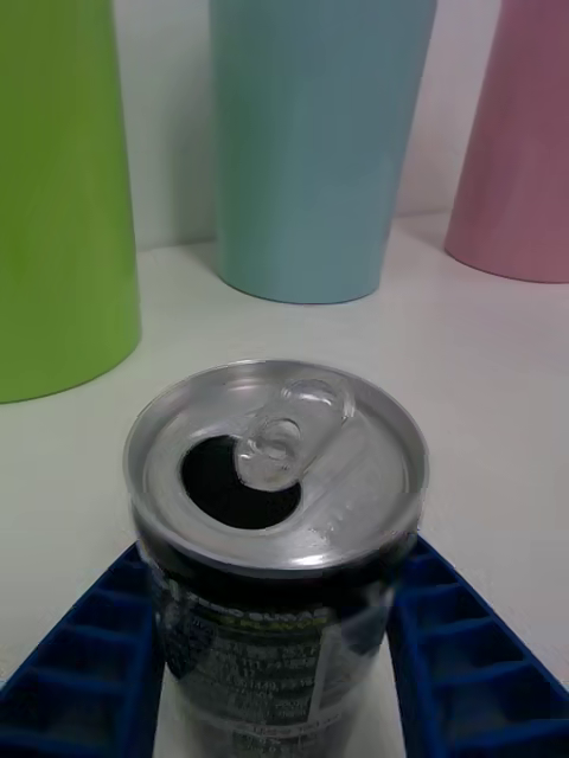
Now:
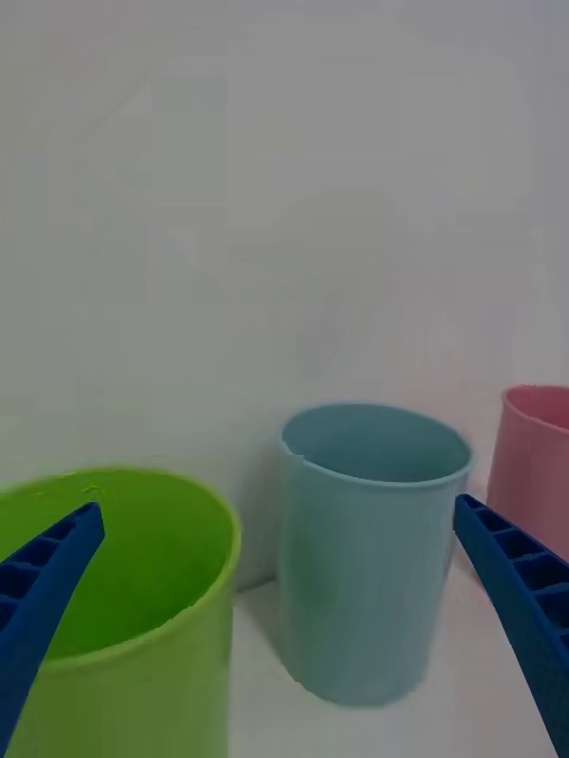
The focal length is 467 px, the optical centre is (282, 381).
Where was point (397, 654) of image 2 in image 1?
[339, 236]
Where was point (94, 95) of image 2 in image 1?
out of view
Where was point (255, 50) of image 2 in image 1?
out of view
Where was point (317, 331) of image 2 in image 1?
out of view
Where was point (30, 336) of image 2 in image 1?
out of view
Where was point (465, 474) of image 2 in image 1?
out of view
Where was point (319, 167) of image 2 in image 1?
out of view
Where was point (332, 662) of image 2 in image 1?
[267, 248]
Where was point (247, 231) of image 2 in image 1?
out of view
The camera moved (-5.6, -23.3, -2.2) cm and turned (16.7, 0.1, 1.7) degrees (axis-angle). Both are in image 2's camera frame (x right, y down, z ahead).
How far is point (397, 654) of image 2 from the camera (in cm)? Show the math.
Match in image 1: (339, 236)
Lens distortion: small
Corrected for the turn = (339, 236) rotated by (-16.7, -0.1, -1.7) degrees = (333, 375)
Disparity in y = 375 - 654 = -279 px
Pixels from centre = 375 - 381 = -6 px
Depth = (focal length · move down - pixels from centre · move ahead) / disparity = (467 · (-23.3) - (-6) · (-2.2)) / (-279) = (-10881.1 - 13.2) / (-279) = -10894.3 / (-279) = 39.0 cm
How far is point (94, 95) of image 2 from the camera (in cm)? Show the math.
Match in image 1: out of view, so can't triangulate
Depth ≈ 32.7 cm
